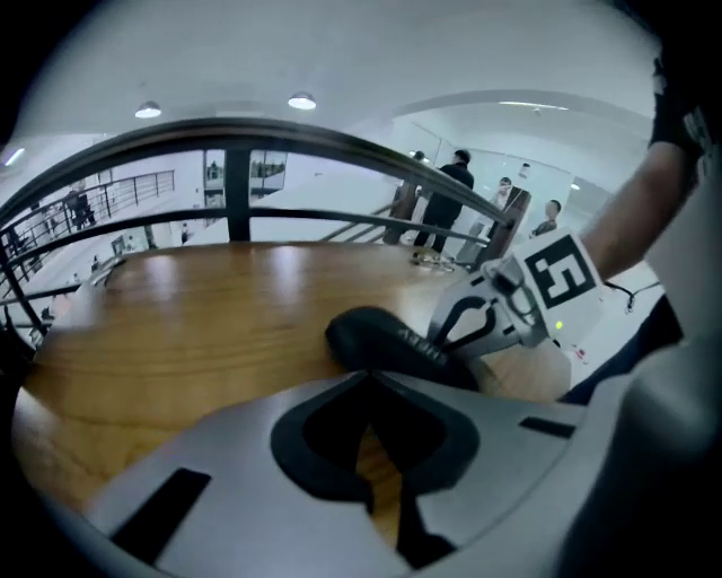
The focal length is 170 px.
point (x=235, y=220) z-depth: 366 millimeters
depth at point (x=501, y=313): 147 millimeters
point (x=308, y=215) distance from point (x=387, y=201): 2032 millimeters
